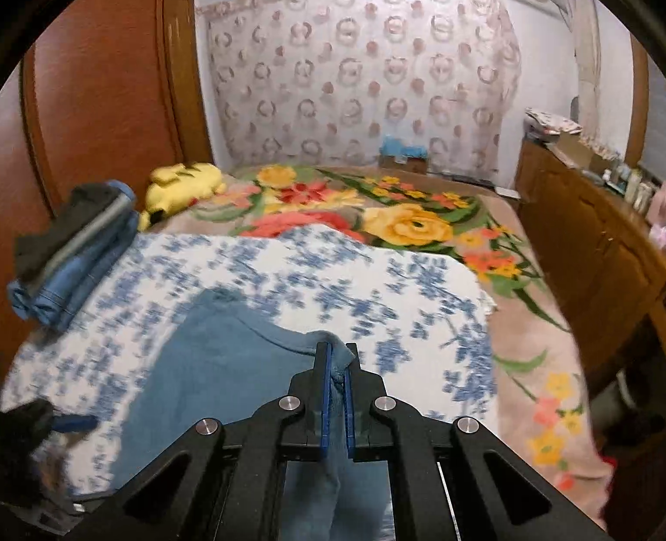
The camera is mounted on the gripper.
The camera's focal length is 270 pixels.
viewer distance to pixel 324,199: 108.9 cm
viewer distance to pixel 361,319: 24.8 cm
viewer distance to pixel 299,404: 8.2 cm
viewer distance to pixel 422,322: 24.0 cm
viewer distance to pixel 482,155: 160.5 cm
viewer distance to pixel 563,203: 105.4 cm
